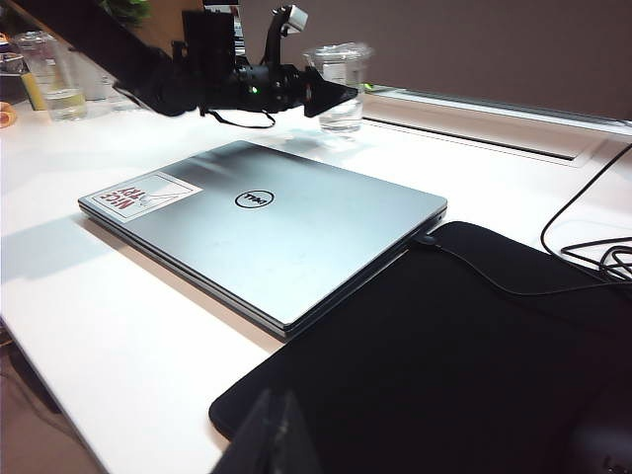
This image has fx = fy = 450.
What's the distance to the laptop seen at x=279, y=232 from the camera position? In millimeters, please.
406 millimeters or so.
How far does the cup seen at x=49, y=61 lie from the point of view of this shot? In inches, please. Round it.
It's about 31 inches away.
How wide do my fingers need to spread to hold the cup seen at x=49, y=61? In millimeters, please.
Around 69 millimeters, I'd say.
